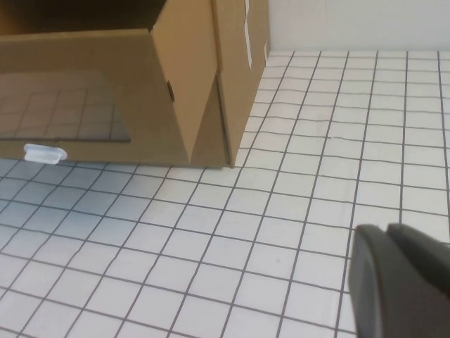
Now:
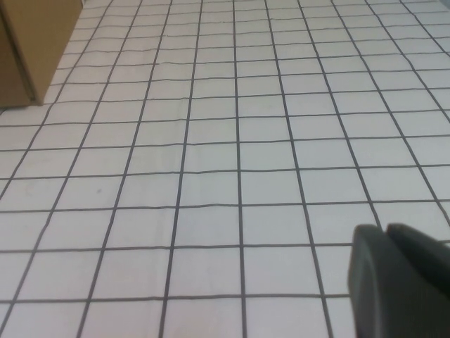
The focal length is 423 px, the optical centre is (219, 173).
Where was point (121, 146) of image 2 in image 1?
[295, 220]
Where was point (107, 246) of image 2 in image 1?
[285, 314]
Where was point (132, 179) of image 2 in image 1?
[304, 255]
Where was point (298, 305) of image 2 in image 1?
out of view
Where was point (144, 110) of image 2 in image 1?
[315, 186]
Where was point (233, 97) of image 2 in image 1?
[399, 185]
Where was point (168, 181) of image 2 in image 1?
[335, 264]
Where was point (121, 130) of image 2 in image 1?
[296, 204]
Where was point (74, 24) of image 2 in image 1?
[258, 85]
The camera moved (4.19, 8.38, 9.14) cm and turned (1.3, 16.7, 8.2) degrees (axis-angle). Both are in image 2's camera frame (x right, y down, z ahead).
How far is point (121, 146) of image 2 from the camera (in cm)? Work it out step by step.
Match in image 1: (295, 220)
Lens distortion: small
With the camera's turn undone = (295, 220) rotated by (-1.3, -16.7, -8.2) degrees = (178, 227)
Disparity in y = 227 - 146 = 81 px
Pixels from centre = 227 - 173 = 54 px
Depth = (focal length × move down - pixels from centre × move ahead) / disparity = (423 × 8.38 - 54 × 9.14) / 81 = (3544.74 - 493.56) / 81 = 3051.18 / 81 = 37.7 cm
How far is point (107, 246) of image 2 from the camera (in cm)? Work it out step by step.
Match in image 1: (285, 314)
Lens distortion: small
With the camera's turn undone = (285, 314) rotated by (-1.3, -16.7, -8.2) degrees = (181, 321)
Disparity in y = 321 - 246 = 75 px
Pixels from centre = 321 - 173 = 148 px
Depth = (focal length × move down - pixels from centre × move ahead) / disparity = (423 × 8.38 - 148 × 9.14) / 75 = (3544.74 - 1352.72) / 75 = 2192.02 / 75 = 29.2 cm
